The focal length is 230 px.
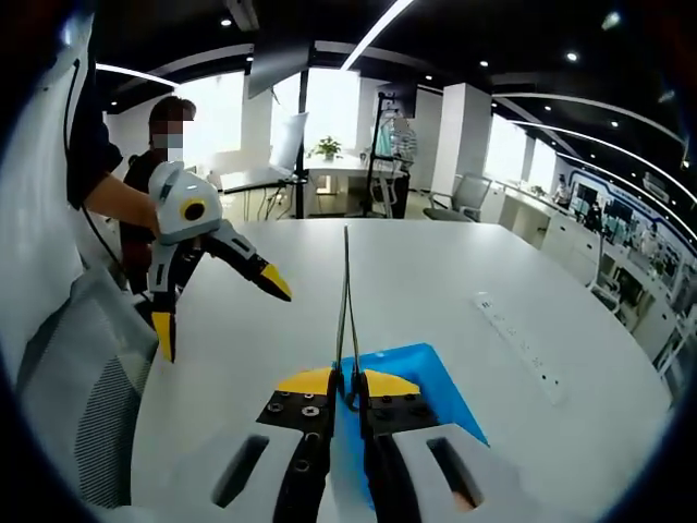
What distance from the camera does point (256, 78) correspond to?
734 millimetres

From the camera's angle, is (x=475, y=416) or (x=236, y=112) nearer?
(x=475, y=416)

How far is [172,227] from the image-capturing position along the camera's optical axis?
182mm

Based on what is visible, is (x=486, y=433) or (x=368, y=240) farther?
(x=368, y=240)

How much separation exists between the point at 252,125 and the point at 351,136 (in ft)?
6.130

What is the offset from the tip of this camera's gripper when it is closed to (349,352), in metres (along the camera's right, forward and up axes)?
(-0.005, 0.178, -0.057)

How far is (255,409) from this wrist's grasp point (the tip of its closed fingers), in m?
0.174

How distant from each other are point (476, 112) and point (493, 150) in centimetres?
98.4

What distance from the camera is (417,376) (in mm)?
263

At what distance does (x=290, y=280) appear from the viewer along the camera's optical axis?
437 millimetres

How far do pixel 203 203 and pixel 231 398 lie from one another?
0.222 meters

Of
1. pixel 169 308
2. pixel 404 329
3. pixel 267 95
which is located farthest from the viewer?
pixel 267 95

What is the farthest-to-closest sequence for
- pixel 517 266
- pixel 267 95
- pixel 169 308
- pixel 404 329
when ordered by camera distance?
pixel 267 95 → pixel 517 266 → pixel 404 329 → pixel 169 308

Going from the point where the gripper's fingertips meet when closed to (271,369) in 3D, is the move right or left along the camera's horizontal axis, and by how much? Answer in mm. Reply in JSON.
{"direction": "left", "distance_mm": 104}

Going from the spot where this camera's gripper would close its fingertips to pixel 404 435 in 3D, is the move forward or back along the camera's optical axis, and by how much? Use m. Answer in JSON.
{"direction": "back", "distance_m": 0.071}

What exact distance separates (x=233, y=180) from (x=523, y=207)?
3233 mm

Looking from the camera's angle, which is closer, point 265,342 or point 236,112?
point 265,342

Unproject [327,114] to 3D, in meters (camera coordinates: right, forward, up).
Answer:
(-0.396, 3.417, 2.673)

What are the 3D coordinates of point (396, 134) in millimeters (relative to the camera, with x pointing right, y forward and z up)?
(402, 1706, 1126)

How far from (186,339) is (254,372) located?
13.0 cm

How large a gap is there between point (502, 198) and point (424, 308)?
2.882 metres

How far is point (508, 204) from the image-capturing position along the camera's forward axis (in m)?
2.392

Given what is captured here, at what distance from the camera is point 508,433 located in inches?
7.09

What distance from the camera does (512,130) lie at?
3.476 m

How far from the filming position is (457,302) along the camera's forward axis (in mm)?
415

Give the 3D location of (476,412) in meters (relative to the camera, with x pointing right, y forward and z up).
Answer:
(0.161, 0.217, -0.185)

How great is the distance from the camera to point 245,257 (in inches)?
9.81
